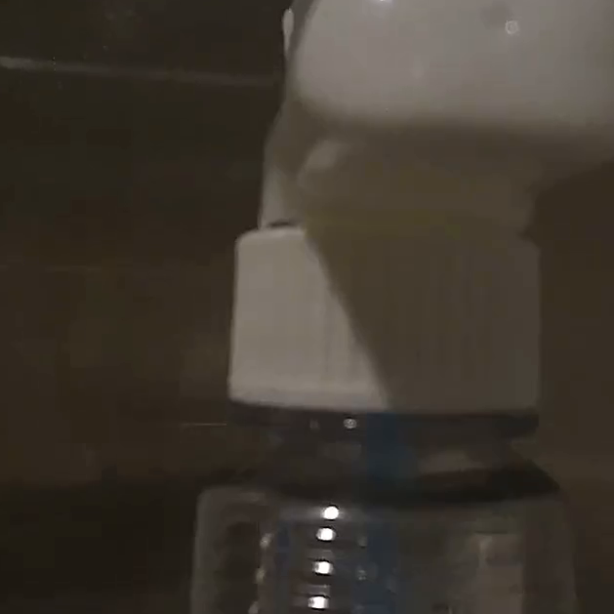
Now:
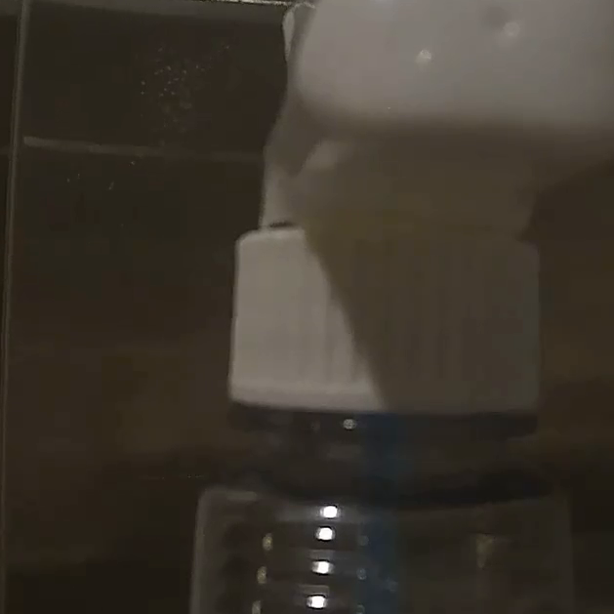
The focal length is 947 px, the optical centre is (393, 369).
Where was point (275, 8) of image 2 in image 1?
out of view
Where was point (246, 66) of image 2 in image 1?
out of view
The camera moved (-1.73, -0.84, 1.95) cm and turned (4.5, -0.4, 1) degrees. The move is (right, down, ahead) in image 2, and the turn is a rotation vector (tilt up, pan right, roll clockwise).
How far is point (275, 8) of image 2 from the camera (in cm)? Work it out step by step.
In image 1: out of view, so can't triangulate
Depth ≈ 24.3 cm
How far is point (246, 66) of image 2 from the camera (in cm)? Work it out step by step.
In image 1: out of view, so can't triangulate
Depth ≈ 23.9 cm
